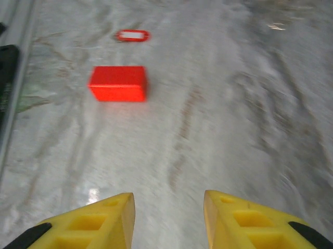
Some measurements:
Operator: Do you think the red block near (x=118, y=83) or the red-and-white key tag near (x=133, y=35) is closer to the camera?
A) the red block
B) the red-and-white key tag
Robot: A
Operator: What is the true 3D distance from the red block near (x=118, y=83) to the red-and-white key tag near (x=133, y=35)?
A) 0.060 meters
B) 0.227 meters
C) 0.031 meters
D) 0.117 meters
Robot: D
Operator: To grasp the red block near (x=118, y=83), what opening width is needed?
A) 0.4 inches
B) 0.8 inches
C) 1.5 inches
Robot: C
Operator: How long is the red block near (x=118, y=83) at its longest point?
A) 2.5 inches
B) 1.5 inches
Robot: A
